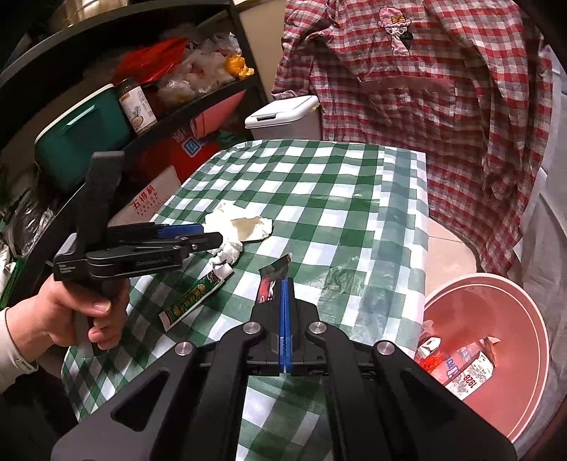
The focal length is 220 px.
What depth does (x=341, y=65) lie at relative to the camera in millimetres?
523

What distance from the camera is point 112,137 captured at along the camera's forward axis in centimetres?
34.5

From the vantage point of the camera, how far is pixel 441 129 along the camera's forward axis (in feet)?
1.300

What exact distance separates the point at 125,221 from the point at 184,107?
12.95 inches

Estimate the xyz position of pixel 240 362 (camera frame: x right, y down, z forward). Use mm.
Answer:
(-14, 43, 61)

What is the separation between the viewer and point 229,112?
68.6 cm

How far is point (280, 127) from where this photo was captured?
57.9 cm

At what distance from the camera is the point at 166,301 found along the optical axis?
0.799ft

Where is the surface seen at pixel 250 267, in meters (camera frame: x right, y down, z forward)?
(-0.039, 0.041, 0.253)

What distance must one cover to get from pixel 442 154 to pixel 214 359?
665mm

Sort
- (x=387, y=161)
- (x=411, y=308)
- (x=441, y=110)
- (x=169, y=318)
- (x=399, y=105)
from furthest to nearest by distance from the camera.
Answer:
(x=399, y=105)
(x=441, y=110)
(x=387, y=161)
(x=169, y=318)
(x=411, y=308)

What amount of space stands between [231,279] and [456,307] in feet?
1.014

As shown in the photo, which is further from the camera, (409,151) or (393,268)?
(409,151)

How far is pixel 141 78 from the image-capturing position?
1.167 feet

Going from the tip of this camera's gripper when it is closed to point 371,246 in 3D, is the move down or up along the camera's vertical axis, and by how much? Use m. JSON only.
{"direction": "up", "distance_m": 0.021}

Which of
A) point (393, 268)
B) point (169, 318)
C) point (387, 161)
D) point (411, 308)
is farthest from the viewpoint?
point (387, 161)

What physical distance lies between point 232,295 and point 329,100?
2.251ft

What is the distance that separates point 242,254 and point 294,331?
0.199 meters

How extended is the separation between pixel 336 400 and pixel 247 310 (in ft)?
0.589

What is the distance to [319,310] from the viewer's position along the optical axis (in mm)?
194

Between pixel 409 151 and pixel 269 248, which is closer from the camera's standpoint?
pixel 269 248

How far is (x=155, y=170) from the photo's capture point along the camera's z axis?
50.9cm

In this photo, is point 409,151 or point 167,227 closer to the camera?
point 167,227

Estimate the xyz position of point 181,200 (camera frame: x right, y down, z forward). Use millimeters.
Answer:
(-211, -68, 416)

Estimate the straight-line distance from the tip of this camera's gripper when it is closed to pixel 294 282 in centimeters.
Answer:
9.6

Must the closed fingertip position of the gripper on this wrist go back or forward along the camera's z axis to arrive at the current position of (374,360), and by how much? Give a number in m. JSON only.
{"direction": "back", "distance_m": 0.066}

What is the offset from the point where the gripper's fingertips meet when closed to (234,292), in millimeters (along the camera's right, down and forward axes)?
(-56, 30, 104)
